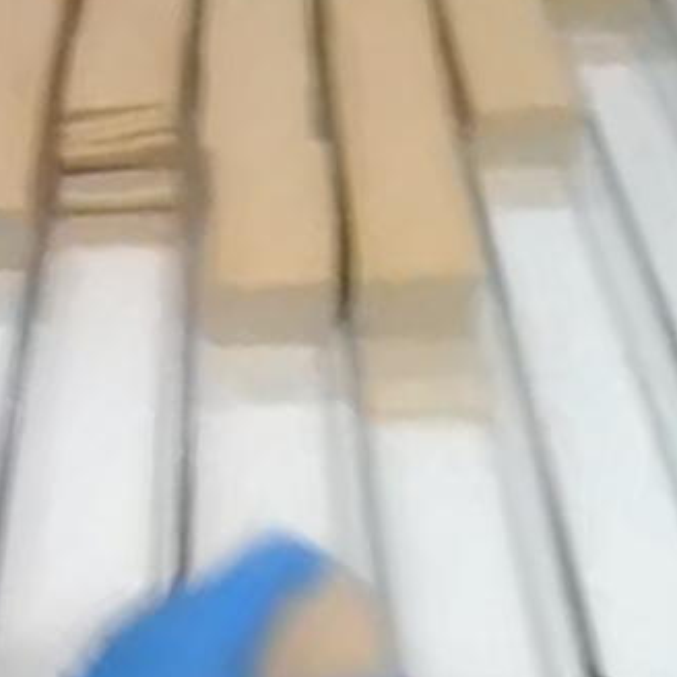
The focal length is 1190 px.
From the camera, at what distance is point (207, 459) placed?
646 mm

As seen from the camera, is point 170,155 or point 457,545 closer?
point 457,545

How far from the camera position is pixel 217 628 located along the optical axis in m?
0.433

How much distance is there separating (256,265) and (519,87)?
0.876 ft

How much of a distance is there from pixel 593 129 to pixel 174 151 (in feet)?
0.960

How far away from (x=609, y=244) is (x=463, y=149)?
0.391ft

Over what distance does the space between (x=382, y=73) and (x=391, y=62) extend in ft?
0.044

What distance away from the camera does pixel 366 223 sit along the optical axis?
0.763 m

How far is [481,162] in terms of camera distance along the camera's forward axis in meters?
0.825

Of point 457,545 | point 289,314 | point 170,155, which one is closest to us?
point 457,545

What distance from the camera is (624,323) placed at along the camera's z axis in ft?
2.502

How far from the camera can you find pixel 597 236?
0.799 meters

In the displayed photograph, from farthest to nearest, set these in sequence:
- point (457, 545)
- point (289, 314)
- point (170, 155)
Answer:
point (170, 155), point (289, 314), point (457, 545)

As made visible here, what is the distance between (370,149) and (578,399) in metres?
0.219

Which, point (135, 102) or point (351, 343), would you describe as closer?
point (351, 343)

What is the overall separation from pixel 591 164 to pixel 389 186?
0.482 ft

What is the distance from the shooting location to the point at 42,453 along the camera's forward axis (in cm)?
66.2

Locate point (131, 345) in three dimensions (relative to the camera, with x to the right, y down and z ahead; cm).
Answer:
(-12.4, 0.4, 70.6)

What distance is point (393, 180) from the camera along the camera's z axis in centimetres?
79.2

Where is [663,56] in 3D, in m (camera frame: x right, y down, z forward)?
(0.241, -0.209, 0.896)

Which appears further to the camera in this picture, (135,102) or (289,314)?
(135,102)

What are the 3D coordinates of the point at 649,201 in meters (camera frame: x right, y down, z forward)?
(0.207, -0.092, 0.809)

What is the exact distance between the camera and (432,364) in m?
0.716
